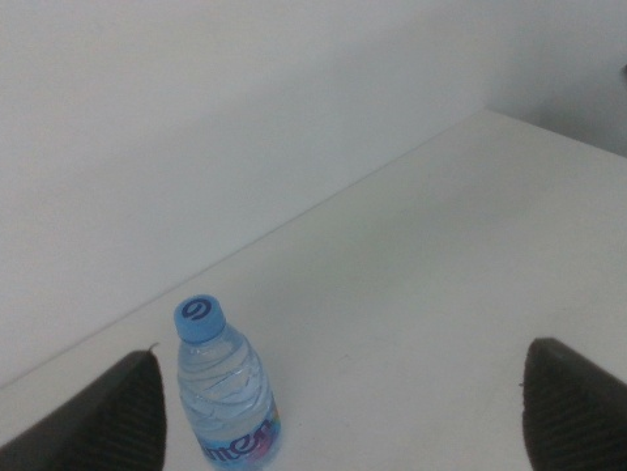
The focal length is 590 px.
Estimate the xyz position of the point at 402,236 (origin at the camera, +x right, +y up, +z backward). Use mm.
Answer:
(103, -1, -675)

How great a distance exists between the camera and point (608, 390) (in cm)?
9.1

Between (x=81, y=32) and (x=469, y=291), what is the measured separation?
42.3 cm

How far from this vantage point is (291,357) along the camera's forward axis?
0.57m

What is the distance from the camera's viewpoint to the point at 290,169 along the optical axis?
69.5 cm

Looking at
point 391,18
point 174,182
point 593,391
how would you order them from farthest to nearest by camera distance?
1. point 391,18
2. point 174,182
3. point 593,391

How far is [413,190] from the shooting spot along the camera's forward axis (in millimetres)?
739

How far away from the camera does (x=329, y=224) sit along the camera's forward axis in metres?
0.72

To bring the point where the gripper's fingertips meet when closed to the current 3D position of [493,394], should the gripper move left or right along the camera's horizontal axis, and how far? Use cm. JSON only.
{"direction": "right", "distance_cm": 14.5}

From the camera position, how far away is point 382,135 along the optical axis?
762mm

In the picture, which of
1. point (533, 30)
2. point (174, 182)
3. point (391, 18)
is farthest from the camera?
point (533, 30)

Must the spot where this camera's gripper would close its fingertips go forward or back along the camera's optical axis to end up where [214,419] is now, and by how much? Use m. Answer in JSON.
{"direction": "forward", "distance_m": 0.297}

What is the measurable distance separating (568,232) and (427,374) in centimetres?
24.2

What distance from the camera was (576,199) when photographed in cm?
67.1

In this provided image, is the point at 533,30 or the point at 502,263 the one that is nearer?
the point at 502,263

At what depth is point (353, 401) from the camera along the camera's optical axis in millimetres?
518

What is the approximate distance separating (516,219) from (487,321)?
158 mm

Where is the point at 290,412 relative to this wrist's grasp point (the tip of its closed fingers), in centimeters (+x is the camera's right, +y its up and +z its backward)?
(-2.7, -12.7, -40.2)

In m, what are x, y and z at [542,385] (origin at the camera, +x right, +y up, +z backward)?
(0.042, -0.028, -0.108)

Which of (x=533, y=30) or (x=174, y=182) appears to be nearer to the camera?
(x=174, y=182)

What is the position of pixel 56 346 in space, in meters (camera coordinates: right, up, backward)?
(-0.263, -0.113, -0.616)

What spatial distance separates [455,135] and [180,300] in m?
0.44

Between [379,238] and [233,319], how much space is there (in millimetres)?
190

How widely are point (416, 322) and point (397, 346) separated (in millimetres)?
34

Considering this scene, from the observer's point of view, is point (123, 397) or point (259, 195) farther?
point (259, 195)

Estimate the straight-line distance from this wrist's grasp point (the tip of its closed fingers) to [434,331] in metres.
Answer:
0.46

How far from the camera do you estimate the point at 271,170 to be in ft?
2.22
